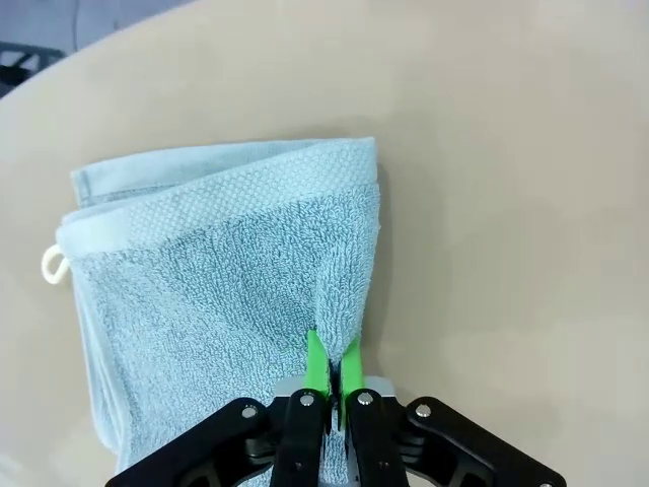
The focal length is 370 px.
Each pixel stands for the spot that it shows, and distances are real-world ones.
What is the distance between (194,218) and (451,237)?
0.350 ft

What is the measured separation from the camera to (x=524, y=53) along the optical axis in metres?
0.134

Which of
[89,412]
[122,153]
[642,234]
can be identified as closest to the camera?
[642,234]

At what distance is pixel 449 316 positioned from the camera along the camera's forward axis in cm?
15.7

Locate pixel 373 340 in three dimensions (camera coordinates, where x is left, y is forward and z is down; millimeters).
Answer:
(-22, 165, 40)

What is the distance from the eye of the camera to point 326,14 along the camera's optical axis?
14.7cm

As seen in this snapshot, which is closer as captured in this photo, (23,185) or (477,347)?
(477,347)

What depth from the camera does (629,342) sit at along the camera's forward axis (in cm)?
14.1

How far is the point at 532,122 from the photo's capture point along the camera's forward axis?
0.454 feet

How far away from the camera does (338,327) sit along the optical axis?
0.129m

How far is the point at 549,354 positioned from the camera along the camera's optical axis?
0.495 ft

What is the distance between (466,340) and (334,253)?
0.078m

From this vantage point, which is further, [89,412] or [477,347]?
[89,412]

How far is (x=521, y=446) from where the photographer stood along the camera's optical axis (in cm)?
16.0

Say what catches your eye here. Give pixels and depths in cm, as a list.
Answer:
- blue towel [203,274]: 14.5 cm

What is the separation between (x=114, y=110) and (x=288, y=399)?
177mm

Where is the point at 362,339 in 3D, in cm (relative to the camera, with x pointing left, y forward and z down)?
(-1.7, 16.4, 4.0)

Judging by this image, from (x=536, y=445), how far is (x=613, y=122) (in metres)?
0.172
